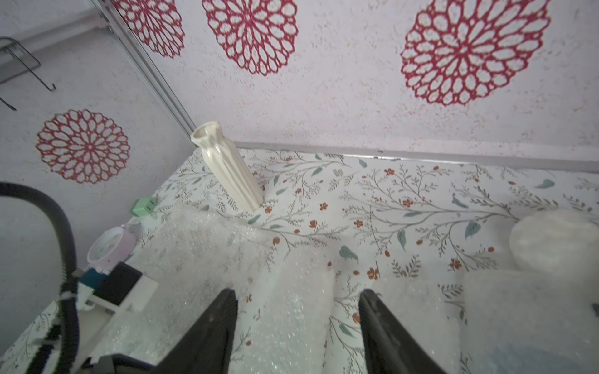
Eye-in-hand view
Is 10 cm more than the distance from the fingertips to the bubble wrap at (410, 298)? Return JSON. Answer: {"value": false}
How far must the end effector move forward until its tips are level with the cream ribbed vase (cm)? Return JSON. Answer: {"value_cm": 27.3}
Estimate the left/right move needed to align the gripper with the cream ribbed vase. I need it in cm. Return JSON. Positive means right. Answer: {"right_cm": -13.0}
